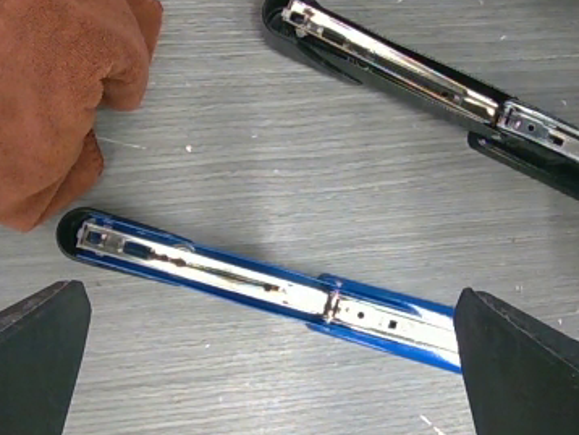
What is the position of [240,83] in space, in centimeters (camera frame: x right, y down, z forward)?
(-2.7, -7.4, 35.0)

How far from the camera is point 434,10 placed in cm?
37.0

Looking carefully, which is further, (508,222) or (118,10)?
(508,222)

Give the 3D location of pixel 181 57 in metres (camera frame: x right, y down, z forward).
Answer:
(-0.059, -0.087, 0.345)

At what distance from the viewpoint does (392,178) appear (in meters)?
0.364

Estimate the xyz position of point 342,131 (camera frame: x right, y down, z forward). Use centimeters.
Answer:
(2.9, -4.8, 35.9)

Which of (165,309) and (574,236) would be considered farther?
(574,236)

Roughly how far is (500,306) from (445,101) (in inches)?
9.29

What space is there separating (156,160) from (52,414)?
9.01 inches

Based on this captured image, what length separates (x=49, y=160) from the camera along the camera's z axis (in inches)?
10.78

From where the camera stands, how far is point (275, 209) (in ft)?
1.155

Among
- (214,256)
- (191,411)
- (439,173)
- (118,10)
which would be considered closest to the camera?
(118,10)

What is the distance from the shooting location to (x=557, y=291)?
1.244 feet

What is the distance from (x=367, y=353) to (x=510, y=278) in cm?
9.6

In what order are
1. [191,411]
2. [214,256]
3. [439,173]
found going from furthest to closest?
[439,173]
[191,411]
[214,256]

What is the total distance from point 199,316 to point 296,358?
0.193 ft

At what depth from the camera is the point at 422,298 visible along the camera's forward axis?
36.5 centimetres

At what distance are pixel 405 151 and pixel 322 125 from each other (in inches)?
1.97

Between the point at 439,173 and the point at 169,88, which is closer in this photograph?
the point at 169,88

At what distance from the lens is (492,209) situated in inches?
14.70

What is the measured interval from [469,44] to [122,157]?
21.0 centimetres

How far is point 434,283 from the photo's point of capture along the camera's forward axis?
0.366 m

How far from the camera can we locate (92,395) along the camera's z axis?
0.333 m
